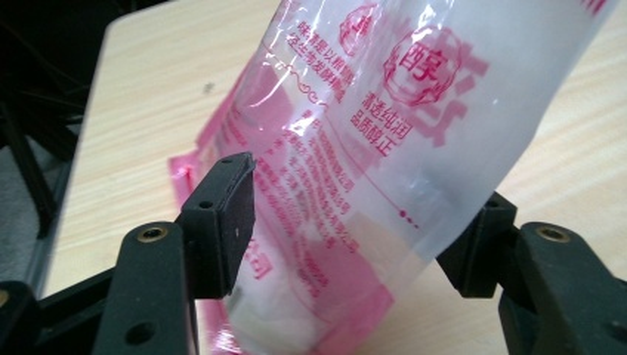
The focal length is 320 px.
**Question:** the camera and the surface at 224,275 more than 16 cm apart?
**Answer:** No

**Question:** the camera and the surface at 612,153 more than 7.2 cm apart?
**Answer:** Yes

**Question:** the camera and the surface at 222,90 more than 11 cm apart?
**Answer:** Yes

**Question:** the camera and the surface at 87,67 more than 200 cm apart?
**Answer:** No

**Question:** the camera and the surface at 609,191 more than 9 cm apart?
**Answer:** Yes

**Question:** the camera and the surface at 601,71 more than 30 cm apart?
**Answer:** No

